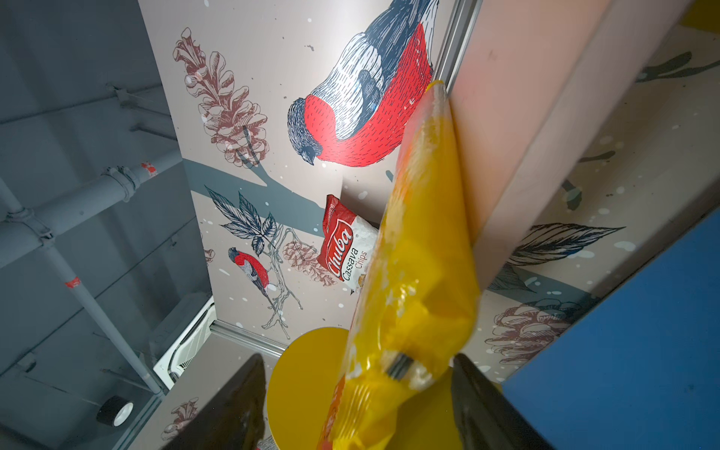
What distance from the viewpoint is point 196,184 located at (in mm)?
640

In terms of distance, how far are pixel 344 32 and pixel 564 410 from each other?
1.887ft

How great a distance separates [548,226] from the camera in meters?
0.465

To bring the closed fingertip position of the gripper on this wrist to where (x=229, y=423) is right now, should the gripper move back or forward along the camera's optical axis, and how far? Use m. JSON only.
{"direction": "back", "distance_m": 0.025}

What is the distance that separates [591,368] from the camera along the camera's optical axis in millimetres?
307

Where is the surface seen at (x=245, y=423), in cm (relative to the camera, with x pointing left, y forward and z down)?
(3.6, 8.1, 6.0)

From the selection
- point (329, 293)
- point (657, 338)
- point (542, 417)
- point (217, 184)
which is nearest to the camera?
point (657, 338)

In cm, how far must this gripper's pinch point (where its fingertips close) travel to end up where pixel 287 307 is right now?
78.7

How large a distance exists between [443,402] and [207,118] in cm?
67.6

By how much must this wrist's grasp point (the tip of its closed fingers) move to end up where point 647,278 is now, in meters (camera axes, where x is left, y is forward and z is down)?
(-0.317, 0.181, 0.008)

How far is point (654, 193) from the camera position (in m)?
0.390

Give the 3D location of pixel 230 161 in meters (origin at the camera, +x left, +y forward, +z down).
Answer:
(0.290, 0.575, -0.127)

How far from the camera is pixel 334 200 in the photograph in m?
0.506

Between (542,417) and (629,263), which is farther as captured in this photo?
(629,263)

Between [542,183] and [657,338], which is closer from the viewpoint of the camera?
[542,183]

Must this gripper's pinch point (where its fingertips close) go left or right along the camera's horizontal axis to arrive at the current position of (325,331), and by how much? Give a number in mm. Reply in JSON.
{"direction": "left", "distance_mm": 61}

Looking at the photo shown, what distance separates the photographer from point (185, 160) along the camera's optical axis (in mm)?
606

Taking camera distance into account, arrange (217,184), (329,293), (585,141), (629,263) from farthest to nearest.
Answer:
(329,293) → (217,184) → (629,263) → (585,141)

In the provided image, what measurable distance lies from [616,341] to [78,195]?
221.0cm

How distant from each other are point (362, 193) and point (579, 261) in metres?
0.436

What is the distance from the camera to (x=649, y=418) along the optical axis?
9.45 inches

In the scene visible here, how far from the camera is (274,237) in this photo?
0.673 meters

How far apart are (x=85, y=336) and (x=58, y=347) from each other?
18.4 cm

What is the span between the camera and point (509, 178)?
0.232 feet

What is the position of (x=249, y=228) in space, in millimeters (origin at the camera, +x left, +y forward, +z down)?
(292, 678, 20)

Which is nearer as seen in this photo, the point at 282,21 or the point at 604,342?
the point at 604,342

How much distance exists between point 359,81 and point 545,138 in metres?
0.404
